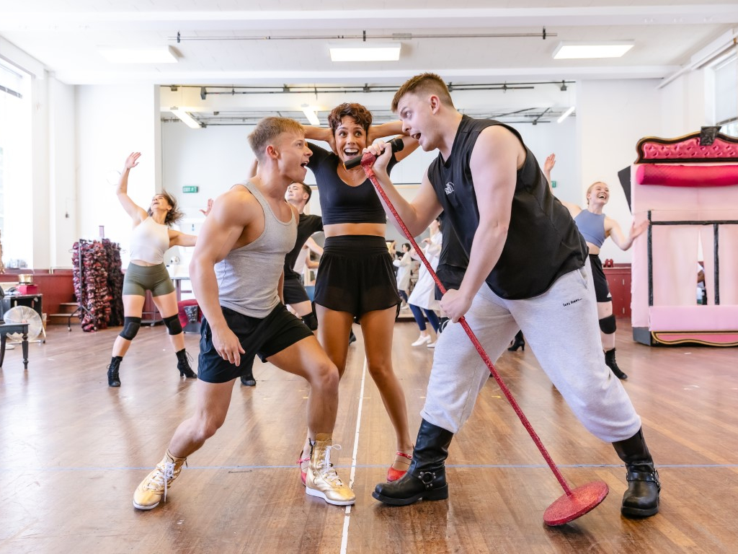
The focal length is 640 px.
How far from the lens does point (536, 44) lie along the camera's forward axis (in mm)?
10695

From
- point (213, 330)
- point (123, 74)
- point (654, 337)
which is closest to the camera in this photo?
point (213, 330)

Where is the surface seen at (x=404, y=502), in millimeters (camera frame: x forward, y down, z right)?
(2248, 789, 125)

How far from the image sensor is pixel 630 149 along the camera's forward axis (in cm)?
1238

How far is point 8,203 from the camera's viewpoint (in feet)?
37.2

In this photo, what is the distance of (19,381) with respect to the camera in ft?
17.3

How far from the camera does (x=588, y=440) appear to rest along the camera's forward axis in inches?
123

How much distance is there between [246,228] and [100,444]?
1659 mm

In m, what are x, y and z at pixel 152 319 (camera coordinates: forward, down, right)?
(11.88, 0.79, -3.98)

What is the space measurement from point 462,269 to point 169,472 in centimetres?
225

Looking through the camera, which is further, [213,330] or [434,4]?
[434,4]

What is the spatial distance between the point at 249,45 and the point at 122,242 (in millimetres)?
4723

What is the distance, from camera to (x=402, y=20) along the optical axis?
9445 millimetres

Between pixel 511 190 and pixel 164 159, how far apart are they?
16.6 m

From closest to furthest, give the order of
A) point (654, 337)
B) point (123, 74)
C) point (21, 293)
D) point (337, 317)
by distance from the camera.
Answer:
1. point (337, 317)
2. point (654, 337)
3. point (21, 293)
4. point (123, 74)

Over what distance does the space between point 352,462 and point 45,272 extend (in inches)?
406

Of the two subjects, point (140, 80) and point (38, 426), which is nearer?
point (38, 426)

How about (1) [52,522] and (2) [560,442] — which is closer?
(1) [52,522]

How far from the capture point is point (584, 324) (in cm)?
201

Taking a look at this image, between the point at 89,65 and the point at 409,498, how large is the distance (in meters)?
11.8

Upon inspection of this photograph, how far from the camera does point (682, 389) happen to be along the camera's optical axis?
14.8 ft

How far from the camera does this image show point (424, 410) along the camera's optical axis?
227 centimetres

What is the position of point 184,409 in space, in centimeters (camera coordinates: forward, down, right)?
(404, 83, -115)
